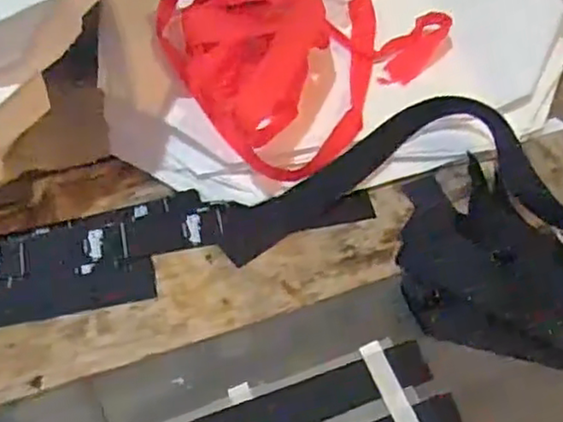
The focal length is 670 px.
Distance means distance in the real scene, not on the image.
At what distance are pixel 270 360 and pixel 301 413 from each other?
34 millimetres

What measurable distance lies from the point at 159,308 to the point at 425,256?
0.565 ft

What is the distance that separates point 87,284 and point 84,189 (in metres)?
0.071

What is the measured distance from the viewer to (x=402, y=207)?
459mm

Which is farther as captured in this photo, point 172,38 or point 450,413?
point 172,38

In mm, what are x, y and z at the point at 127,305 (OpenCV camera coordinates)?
(-93, 57, 407)

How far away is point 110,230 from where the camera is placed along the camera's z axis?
0.437 metres

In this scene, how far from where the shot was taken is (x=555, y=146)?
0.480 meters

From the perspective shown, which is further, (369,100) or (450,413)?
(369,100)

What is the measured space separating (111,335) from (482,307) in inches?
8.81

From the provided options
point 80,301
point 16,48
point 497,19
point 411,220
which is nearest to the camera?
point 16,48

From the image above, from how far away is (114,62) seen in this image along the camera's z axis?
476 millimetres

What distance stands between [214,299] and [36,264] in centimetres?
11.3

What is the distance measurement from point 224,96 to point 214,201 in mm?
70

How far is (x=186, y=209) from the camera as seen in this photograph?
17.64 inches

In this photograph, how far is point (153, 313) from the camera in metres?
0.403

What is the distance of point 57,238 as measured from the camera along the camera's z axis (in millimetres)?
431

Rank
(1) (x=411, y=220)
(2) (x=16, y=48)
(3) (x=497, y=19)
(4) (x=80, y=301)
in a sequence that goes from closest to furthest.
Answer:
(2) (x=16, y=48)
(4) (x=80, y=301)
(1) (x=411, y=220)
(3) (x=497, y=19)

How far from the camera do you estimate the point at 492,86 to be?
483mm

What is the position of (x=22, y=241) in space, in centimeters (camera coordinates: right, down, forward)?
(-16.3, 1.9, 42.5)

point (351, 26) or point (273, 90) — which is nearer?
point (273, 90)

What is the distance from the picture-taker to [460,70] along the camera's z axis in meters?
0.492

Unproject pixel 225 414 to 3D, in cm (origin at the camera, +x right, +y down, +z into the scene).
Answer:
(-3.1, 11.3, 37.2)
